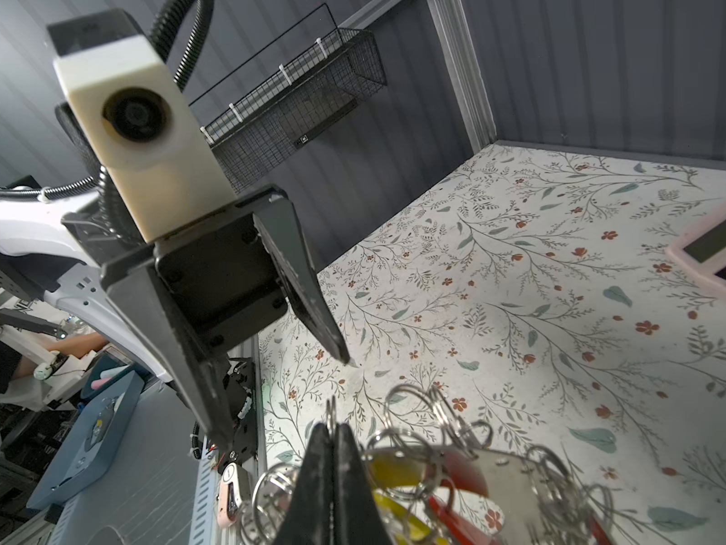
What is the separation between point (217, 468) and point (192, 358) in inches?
18.06

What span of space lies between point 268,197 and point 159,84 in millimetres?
69

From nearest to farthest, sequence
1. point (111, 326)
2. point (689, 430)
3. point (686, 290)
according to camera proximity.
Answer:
point (689, 430)
point (686, 290)
point (111, 326)

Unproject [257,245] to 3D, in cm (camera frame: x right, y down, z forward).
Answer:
(-5.8, -1.4, 16.1)

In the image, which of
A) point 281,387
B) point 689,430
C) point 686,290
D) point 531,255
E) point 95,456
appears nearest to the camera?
point 689,430

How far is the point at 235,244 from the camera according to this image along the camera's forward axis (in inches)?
6.03

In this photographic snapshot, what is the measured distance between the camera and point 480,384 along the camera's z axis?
379 millimetres

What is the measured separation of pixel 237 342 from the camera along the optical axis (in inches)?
6.89

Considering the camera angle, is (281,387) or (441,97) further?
(441,97)

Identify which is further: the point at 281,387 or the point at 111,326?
the point at 281,387

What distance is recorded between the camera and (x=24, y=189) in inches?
11.91

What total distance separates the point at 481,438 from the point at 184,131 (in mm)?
367

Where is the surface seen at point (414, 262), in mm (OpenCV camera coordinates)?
(95, -19, 598)

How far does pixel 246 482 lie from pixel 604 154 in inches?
29.49

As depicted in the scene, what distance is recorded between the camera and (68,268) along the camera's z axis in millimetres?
367

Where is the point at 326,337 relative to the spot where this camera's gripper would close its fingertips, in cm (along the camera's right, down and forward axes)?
(-0.5, -2.3, 3.2)

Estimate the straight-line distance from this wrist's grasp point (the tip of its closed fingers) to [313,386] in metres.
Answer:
0.433

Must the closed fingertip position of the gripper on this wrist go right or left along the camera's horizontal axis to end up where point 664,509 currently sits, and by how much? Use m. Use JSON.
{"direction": "right", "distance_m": 0.231}

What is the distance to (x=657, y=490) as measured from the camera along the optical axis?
0.261 m

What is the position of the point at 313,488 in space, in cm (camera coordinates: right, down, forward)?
(-1.1, 4.5, 6.8)

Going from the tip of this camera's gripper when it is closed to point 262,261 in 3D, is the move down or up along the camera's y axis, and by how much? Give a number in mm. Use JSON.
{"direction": "up", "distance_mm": 54}

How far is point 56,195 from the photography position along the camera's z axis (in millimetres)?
290

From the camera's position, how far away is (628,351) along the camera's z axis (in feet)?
1.099

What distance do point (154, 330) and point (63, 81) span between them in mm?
84

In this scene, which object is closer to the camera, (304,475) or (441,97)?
(304,475)

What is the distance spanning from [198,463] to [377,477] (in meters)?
0.513

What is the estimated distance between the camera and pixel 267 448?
0.458 metres
